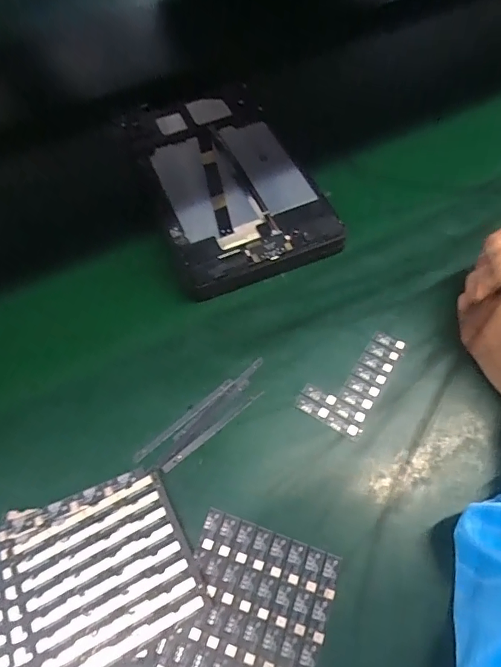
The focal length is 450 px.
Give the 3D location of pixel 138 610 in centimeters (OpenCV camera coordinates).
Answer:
(-7.1, 17.7, 28.7)

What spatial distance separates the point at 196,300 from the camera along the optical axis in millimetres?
397

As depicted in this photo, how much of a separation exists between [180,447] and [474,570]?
209 mm

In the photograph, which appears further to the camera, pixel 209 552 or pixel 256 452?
pixel 256 452

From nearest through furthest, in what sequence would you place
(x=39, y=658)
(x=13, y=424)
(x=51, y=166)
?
(x=39, y=658), (x=13, y=424), (x=51, y=166)

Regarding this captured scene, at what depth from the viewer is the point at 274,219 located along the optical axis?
16.29 inches

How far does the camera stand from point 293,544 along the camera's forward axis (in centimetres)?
30.7

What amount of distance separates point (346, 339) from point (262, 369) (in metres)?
0.075

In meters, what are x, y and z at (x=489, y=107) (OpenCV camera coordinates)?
(0.282, -0.266, 0.529)

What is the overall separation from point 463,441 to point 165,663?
9.83 inches

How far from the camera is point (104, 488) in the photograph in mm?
323

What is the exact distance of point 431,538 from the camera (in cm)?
31.1

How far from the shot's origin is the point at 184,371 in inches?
14.58

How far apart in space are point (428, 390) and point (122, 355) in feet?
0.815

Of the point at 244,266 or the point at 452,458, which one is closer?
the point at 452,458

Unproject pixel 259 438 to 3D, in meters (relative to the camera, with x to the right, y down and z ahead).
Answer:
(0.007, 0.080, 0.343)

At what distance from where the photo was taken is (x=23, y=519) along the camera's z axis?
31.6 cm

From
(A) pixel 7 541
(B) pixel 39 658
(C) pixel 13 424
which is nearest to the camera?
(B) pixel 39 658

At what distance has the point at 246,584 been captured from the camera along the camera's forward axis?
0.969 ft

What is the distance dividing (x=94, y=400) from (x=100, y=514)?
0.089 metres

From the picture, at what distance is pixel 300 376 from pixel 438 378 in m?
0.107

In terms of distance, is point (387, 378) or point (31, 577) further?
point (387, 378)

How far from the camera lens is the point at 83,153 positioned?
47.2cm
